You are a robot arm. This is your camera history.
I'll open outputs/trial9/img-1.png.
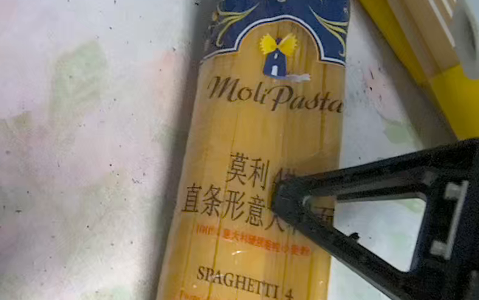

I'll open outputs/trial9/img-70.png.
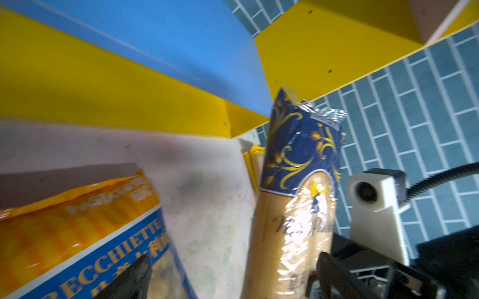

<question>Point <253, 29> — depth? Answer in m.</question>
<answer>roughly 0.544 metres</answer>
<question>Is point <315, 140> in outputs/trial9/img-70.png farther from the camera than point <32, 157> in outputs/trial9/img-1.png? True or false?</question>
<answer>false</answer>
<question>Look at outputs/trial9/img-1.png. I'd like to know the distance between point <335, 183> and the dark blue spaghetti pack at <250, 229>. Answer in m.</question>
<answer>roughly 0.040 metres</answer>
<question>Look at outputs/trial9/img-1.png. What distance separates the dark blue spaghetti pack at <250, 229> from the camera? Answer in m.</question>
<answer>roughly 0.198 metres</answer>
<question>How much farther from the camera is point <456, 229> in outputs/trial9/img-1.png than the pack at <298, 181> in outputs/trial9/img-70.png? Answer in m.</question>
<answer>0.055 metres</answer>
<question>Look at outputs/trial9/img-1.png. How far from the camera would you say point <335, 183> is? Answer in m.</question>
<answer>roughly 0.195 metres</answer>
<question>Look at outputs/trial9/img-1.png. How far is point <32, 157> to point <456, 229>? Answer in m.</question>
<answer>roughly 0.175 metres</answer>
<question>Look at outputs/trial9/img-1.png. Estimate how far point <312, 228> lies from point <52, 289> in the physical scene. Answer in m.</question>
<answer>roughly 0.123 metres</answer>
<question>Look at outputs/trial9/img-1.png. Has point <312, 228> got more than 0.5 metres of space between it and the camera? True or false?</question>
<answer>false</answer>
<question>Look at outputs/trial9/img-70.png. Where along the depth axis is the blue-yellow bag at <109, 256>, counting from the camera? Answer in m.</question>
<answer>roughly 0.148 metres</answer>
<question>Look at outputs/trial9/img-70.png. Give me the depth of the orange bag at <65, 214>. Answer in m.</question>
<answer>roughly 0.143 metres</answer>
